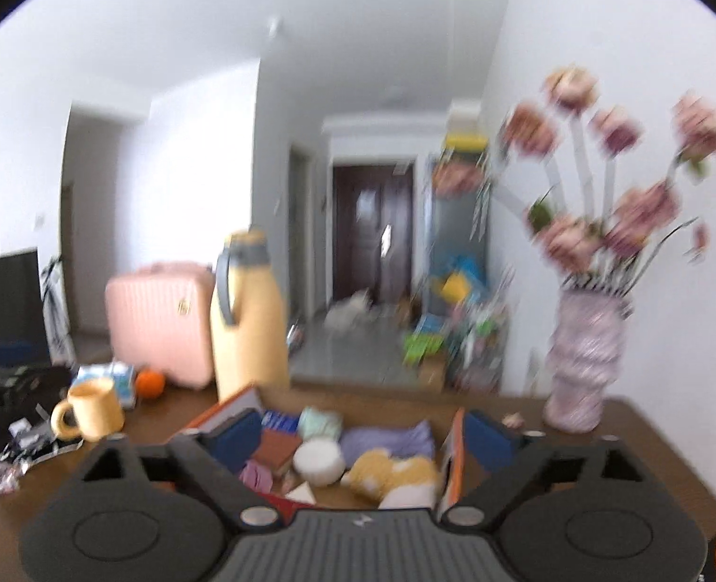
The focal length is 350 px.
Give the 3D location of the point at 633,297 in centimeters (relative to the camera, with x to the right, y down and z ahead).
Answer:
(62.8, -0.5, 62.3)

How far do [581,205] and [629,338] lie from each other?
0.514 metres

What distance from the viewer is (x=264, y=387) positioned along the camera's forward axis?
0.532 metres

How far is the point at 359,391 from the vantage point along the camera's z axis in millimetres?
669

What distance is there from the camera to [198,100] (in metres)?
2.759

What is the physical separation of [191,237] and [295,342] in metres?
1.429

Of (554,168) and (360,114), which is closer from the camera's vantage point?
(554,168)

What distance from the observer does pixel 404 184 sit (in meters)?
4.684

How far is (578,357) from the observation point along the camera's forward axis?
0.472 metres

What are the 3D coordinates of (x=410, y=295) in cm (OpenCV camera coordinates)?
(72.5, 6.2, 484.9)

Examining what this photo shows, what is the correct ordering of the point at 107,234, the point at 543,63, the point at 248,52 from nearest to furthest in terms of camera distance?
the point at 543,63 → the point at 248,52 → the point at 107,234

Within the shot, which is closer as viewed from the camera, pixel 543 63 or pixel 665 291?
pixel 665 291

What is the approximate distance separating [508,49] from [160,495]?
253.0 centimetres

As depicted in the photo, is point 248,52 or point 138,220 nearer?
point 248,52

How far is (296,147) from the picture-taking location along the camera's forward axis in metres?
3.697

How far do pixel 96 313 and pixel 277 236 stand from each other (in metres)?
2.474

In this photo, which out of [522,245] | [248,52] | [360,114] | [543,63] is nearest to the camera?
[543,63]

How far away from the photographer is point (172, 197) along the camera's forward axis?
2944 mm

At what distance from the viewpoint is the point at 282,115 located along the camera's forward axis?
10.583ft

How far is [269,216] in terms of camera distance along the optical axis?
3205 millimetres

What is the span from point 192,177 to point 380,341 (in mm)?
2464

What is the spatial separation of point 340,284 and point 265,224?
2075 mm

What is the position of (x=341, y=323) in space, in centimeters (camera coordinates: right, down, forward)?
(-20.2, 38.2, 417.8)
